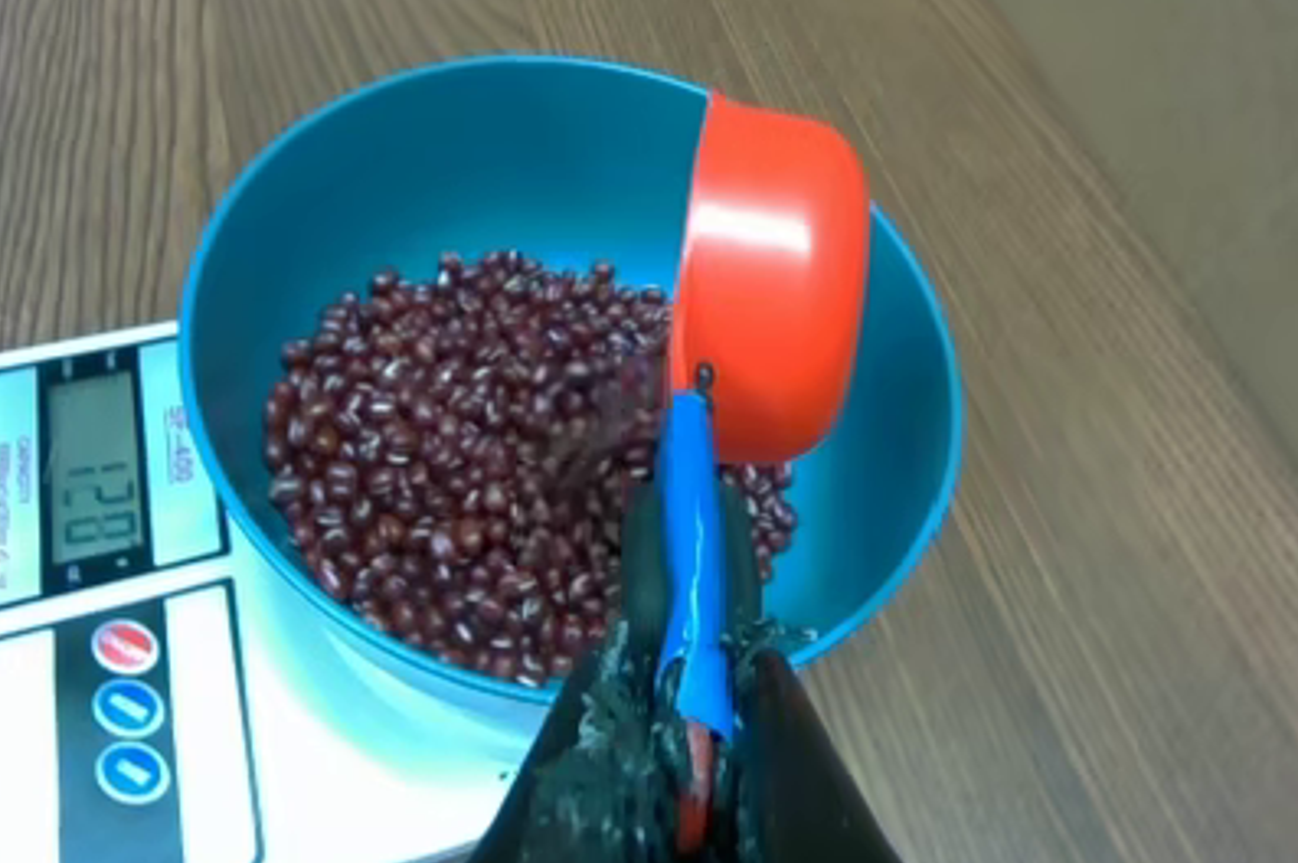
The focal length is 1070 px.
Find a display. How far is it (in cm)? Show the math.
Location: (96, 495)
Edges: (47, 469), (138, 465)
Size in the image = sqrt((138 - 47)**2 + (469 - 465)**2) = 91 px
Real size ~ 2.2 cm
Distance = focal length * real size / size in the image = 1070 * 2.2 / 91 = 25.9 cm
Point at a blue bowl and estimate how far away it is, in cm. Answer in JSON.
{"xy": [505, 152], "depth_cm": 28.6}
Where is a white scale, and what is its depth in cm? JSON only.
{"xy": [191, 760], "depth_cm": 23.2}
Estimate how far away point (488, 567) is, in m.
0.243
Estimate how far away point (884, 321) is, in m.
0.272
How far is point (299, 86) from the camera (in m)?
0.386
